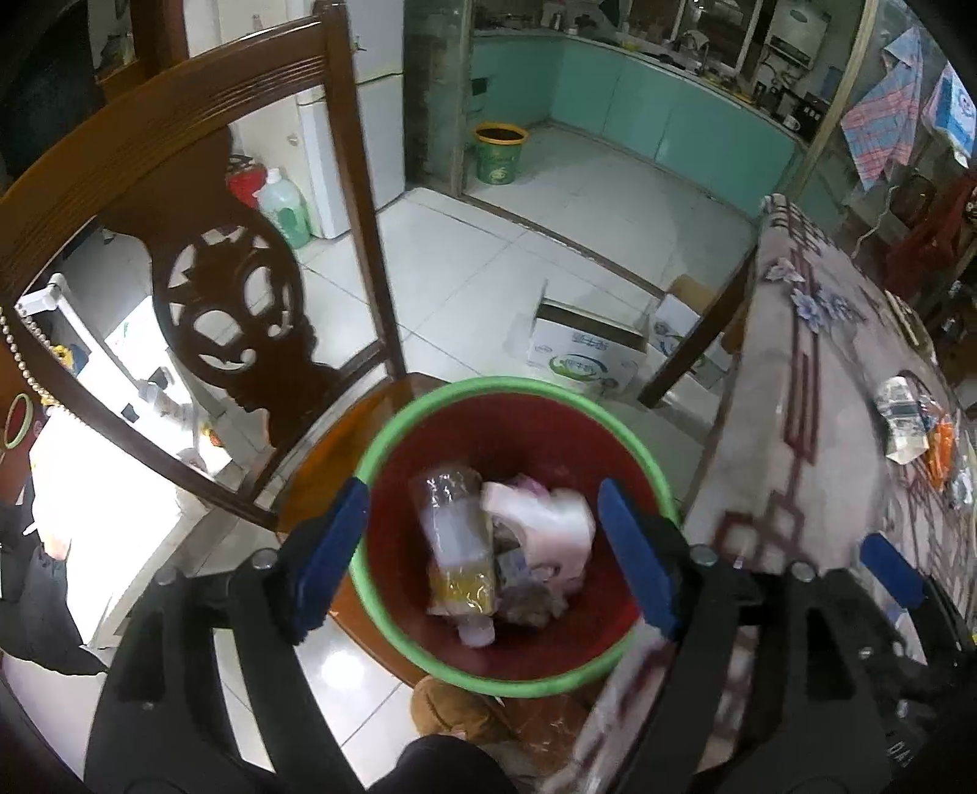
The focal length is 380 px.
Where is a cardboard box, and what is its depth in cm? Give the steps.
Position in the image: (592, 354)
Edge pixels: (530, 333), (637, 370)
Apparent span = √((637 − 530)² + (370 − 333)²) = 113 px
Real span ≈ 32.3 cm
Distance from the camera = focal length × real span ÷ apparent span = 380 × 32.3 ÷ 113 = 108.6 cm
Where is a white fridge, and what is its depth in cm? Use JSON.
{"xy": [286, 133], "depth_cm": 96.8}
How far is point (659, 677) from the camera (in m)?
0.138
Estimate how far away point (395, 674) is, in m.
0.353
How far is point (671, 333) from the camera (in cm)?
114.8
